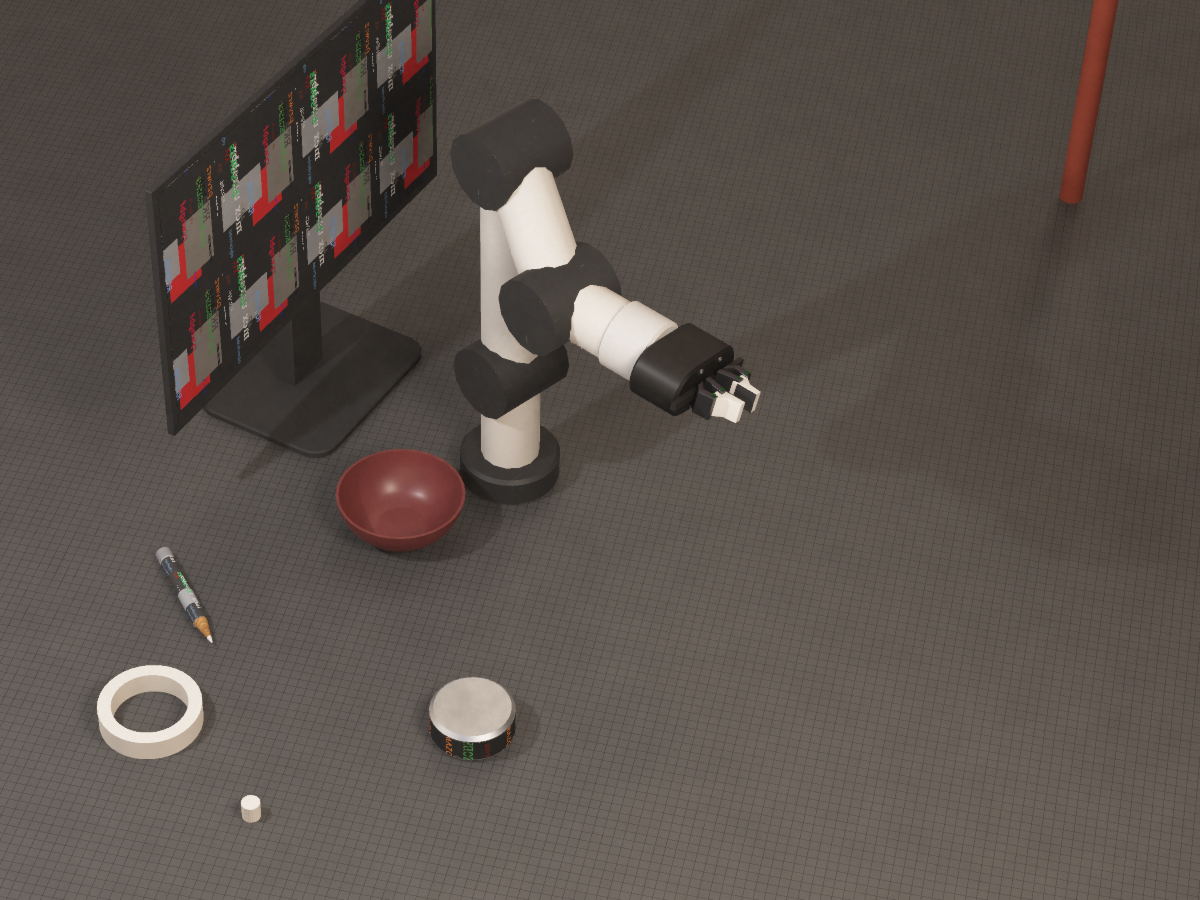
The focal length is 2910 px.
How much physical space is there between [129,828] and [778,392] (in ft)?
2.995

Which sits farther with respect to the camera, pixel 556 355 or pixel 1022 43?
pixel 1022 43

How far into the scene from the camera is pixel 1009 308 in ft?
11.071

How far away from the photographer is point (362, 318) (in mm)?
3311

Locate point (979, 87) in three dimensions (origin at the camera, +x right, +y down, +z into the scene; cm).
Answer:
(48.1, -46.0, 369.0)

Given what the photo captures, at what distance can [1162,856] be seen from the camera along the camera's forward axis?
9.145ft

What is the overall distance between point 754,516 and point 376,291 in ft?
1.818

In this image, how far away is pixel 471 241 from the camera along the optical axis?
11.265 ft

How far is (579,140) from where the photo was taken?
358.3cm

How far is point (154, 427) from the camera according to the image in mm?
3182

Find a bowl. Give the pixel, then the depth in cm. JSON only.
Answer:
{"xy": [400, 499], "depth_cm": 310.3}

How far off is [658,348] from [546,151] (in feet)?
0.767

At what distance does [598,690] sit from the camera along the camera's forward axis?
2.921 metres

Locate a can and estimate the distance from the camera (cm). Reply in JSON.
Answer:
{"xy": [472, 718], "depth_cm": 284.1}

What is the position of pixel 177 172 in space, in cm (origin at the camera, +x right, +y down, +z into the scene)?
(-40.8, -26.8, 281.0)

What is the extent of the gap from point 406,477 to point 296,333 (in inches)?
8.44

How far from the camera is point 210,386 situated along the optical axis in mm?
3027

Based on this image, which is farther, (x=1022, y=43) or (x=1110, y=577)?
(x=1022, y=43)
